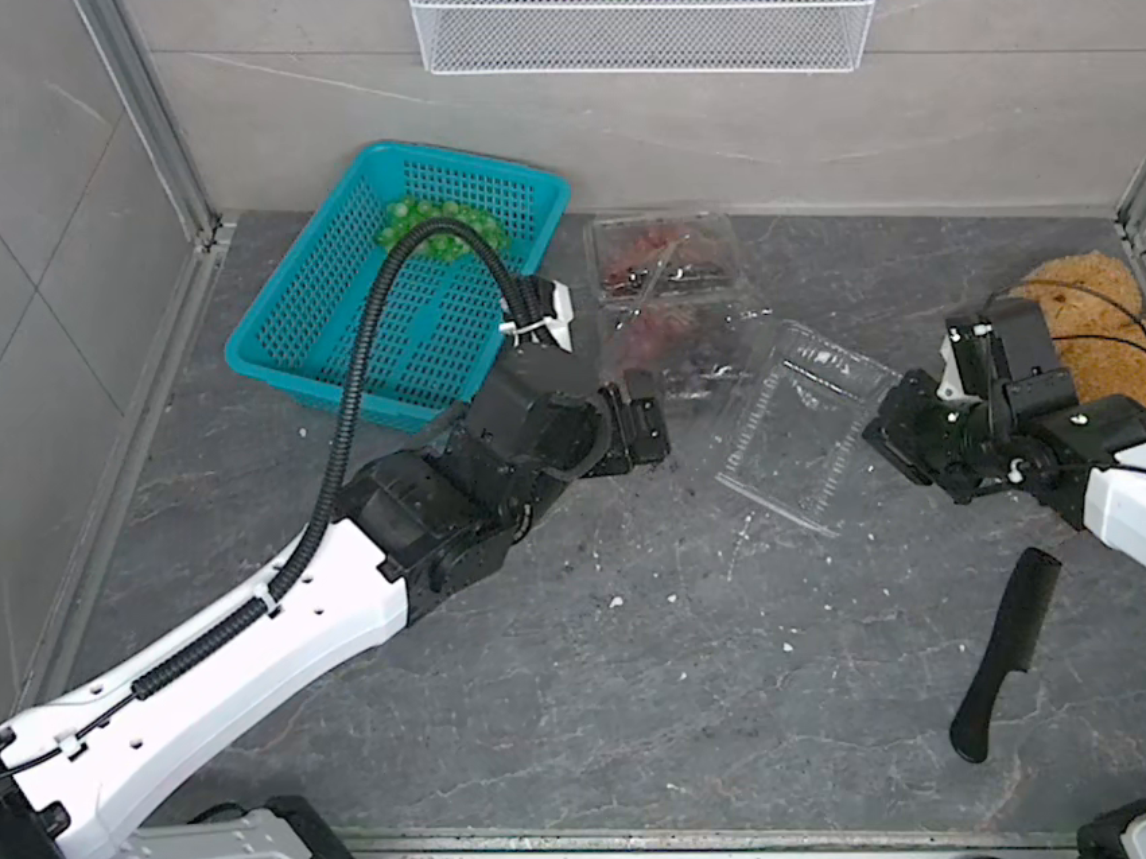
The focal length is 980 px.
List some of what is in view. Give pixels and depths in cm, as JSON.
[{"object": "red grape bunch", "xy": [672, 264], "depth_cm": 108.4}, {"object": "black knife", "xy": [968, 733], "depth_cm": 84.0}]
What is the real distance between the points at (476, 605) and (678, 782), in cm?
24.0
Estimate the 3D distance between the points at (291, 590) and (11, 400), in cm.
52.9
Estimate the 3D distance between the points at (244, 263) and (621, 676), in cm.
67.4
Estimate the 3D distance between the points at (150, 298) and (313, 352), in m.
0.26
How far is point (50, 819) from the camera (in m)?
0.40
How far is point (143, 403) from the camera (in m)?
1.11
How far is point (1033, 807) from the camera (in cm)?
81.0
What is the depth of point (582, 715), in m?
0.85
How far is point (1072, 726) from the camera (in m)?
0.85
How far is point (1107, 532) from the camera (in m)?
0.58
